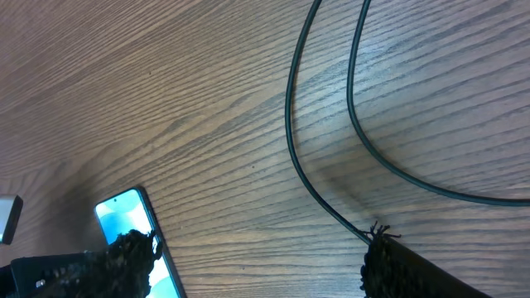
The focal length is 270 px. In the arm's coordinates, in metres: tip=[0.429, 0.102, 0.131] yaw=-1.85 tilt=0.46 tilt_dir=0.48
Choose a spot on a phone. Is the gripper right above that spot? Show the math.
Phone: at (124, 212)
Spot straight below the gripper: (316, 173)
Offset right in the picture ≈ -0.206 m
Offset up in the picture ≈ -0.058 m
Picture right, in the arm's axes = (cos(yaw), sin(yaw)) = (cos(-1.85), sin(-1.85)) = (-0.276, -0.961)
Picture up, in the arm's axes = (-sin(yaw), cos(yaw)) = (0.961, -0.276)
Move = offset right * picture right + offset up * picture up = -0.206 * (-0.276, -0.961) + (-0.058) * (0.961, -0.276) = (0.001, 0.214) m
Target = tip + move = (0.429, 0.102) + (0.001, 0.214) = (0.430, 0.316) m
Distance to move = sqrt(0.001^2 + 0.214^2) = 0.214 m
Lined up (within 0.02 m)? 0.214 >= 0.02, so no
